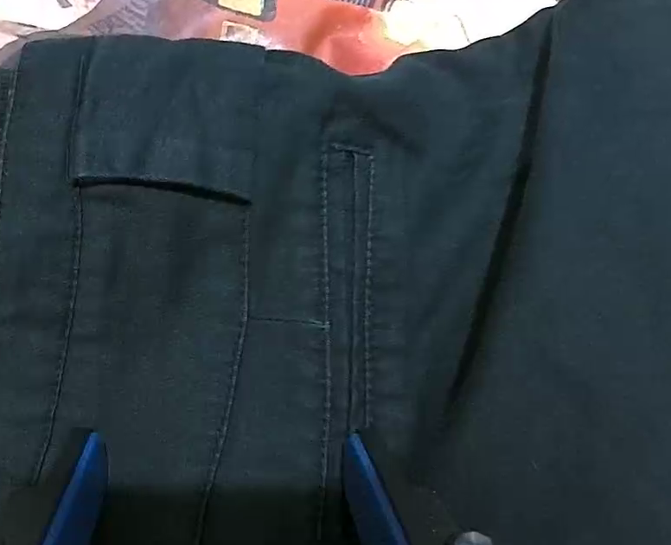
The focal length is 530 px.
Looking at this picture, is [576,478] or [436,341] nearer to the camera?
[576,478]

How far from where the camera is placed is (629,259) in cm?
11.2

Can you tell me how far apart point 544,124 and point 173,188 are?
0.10 metres

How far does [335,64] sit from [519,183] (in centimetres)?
10.0

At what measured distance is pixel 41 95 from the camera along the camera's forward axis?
0.12m

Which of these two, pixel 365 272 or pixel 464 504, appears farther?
pixel 365 272

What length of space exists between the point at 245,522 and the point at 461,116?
12.2cm

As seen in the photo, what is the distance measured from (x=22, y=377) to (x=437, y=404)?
9.5 centimetres

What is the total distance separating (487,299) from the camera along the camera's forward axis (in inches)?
5.00

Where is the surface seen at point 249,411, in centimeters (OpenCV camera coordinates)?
(-1.8, 3.0, 11.2)

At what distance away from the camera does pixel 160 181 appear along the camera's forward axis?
0.12m

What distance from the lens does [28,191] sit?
0.11 meters

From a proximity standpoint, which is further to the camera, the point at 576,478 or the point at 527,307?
the point at 527,307

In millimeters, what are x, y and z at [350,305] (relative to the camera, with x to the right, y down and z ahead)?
(4, 8, 125)

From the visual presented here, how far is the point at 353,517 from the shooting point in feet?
0.33

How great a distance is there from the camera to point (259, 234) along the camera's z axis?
127 millimetres

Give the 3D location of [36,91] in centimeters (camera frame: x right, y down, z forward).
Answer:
(-7.6, -5.0, 11.8)

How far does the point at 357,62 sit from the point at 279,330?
0.433ft

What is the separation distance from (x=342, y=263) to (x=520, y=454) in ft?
0.20

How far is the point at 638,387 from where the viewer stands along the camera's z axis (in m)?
0.10

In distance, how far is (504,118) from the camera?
148 mm
